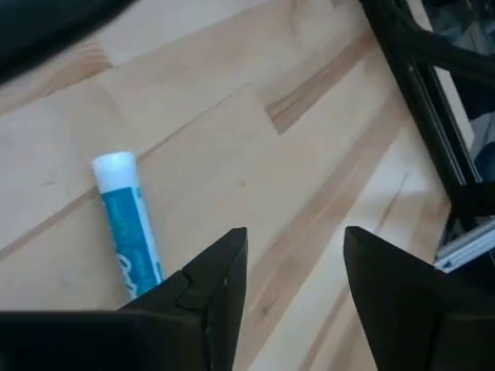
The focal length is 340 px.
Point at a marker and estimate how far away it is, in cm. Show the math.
Position in the image: (132, 233)
Edges: (111, 228), (147, 219)
Apparent size = √((147 − 111)² + (228 − 219)²) = 37 px
Real size ≈ 1.6 cm
Depth = focal length × real size / apparent size = 340 × 1.6 / 37 = 14.7 cm
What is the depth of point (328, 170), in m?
0.28
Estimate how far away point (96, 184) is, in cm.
15.9
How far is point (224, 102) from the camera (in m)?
0.22
